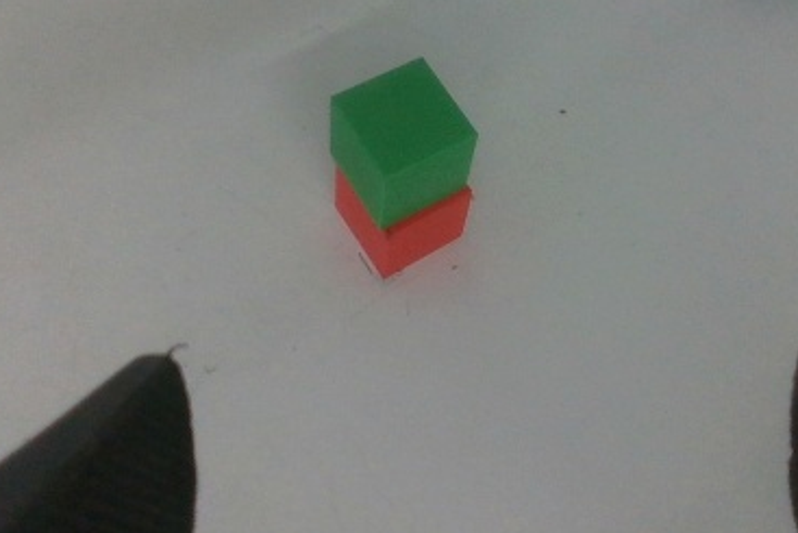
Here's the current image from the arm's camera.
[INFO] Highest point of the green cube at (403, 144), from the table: 0.106 m
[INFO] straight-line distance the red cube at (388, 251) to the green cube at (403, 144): 0.075 m
